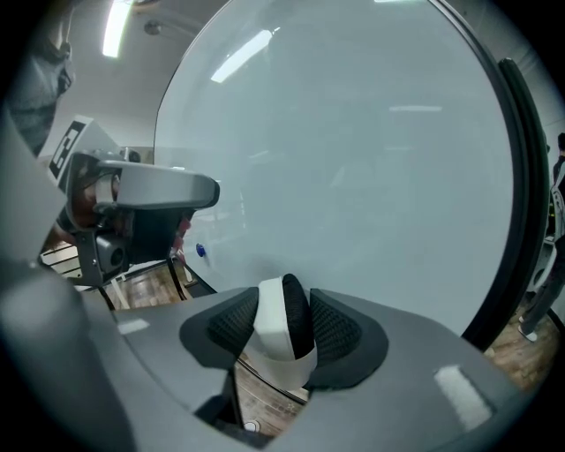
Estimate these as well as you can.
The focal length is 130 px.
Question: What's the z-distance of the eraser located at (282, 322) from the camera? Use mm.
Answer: 84 millimeters

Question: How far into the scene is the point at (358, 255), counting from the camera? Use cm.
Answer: 9.2 centimeters

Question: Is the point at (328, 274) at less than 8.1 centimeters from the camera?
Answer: no

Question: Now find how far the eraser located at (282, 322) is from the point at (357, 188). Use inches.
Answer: 4.3 inches

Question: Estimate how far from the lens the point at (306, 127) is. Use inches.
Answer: 3.8 inches

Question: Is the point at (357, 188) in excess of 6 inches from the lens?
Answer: no

